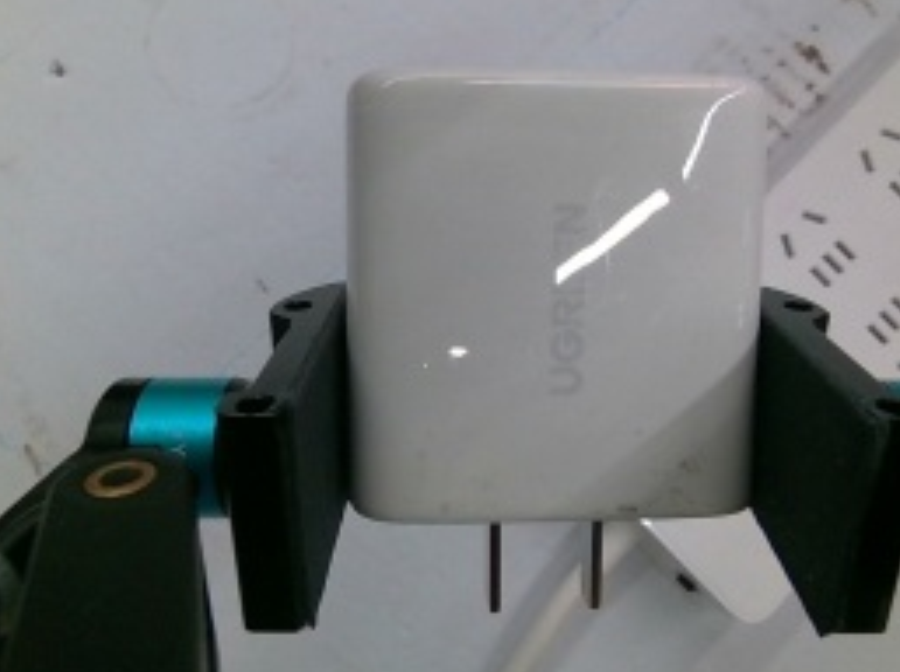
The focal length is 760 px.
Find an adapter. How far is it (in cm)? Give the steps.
Location: (558, 190)
Opposite edges: (555, 75), (555, 519)
Size in the image = 519 − 75 = 444 px
Actual size ≈ 5.3 cm
Distance = focal length × actual size / size in the image = 760 × 5.3 / 444 = 9.1 cm
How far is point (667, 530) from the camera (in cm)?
21.8
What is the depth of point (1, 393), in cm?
23.1
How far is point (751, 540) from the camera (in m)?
0.220
